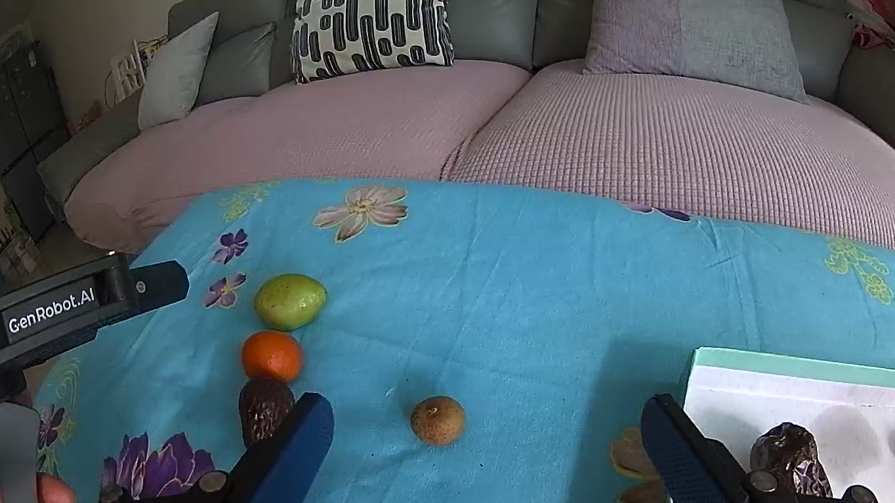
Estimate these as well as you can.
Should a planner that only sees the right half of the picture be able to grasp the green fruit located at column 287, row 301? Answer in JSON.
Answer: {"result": "no"}
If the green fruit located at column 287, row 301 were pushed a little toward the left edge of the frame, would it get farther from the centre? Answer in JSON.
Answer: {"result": "yes"}
